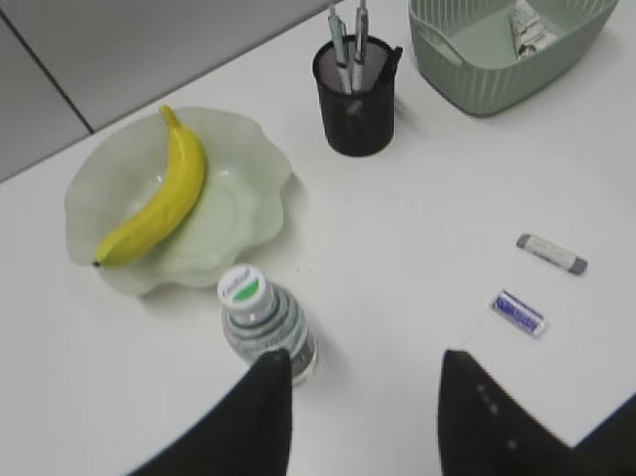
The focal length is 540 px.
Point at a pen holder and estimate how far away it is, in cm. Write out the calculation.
Position in the image: (358, 120)
Edges: (320, 102), (393, 92)
Span in pixels = sqrt((393 - 320)**2 + (102 - 92)**2) = 74 px
Real span ~ 7.2 cm
Distance from the camera = focal length * real span / span in pixels = 540 * 7.2 / 74 = 52.5 cm
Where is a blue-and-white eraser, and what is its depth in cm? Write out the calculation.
Position in the image: (514, 310)
Edges: (497, 298), (544, 330)
Span in pixels = sqrt((544 - 497)**2 + (330 - 298)**2) = 57 px
Real span ~ 4.8 cm
Distance from the camera = focal length * real span / span in pixels = 540 * 4.8 / 57 = 45.5 cm
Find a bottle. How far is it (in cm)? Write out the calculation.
Position in the image: (262, 316)
Edges: (243, 357), (289, 292)
Span in pixels = sqrt((289 - 243)**2 + (357 - 292)**2) = 80 px
Real span ~ 5.6 cm
Distance from the camera = focal length * real span / span in pixels = 540 * 5.6 / 80 = 37.8 cm
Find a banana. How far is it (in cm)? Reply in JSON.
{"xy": [160, 217], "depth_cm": 51.8}
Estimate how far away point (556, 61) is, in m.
0.558
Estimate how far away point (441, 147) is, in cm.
58.7
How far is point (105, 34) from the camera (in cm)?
55.3
